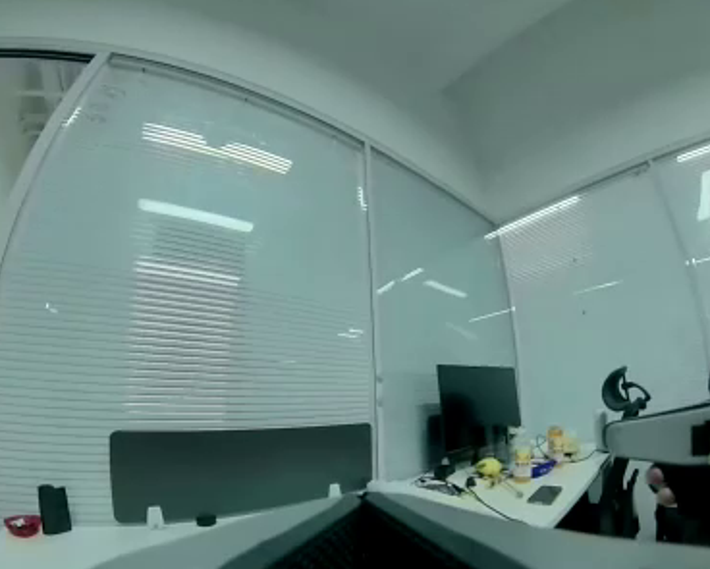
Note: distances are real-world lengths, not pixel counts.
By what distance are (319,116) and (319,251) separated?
2.370 ft

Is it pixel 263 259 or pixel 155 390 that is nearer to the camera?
pixel 155 390

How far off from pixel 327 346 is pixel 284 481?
0.467m

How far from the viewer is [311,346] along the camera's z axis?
3.125 ft

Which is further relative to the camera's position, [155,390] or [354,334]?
[354,334]

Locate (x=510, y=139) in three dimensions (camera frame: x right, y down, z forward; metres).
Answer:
(1.171, -1.158, 2.078)

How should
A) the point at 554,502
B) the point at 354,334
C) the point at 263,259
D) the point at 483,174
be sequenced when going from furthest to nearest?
the point at 483,174 > the point at 354,334 > the point at 263,259 > the point at 554,502

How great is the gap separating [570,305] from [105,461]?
222.3 centimetres

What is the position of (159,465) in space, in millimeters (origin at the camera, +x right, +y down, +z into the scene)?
(-499, 429, 548)

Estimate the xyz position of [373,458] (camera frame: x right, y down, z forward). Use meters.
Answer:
(0.070, 0.624, 0.925)

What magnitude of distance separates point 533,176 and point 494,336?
1.187 meters

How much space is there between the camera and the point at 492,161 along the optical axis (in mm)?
2177

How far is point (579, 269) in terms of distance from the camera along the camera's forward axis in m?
1.545

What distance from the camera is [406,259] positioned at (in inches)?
54.28

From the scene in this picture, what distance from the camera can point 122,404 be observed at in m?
0.580

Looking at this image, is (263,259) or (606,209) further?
(606,209)

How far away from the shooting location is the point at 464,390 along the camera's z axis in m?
1.094

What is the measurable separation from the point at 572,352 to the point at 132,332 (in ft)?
6.796

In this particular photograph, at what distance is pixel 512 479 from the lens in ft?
2.642

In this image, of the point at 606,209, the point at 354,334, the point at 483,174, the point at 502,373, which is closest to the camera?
the point at 354,334

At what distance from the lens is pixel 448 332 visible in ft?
4.573

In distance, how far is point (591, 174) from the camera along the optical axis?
1564mm

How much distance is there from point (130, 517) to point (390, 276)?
4.068 feet
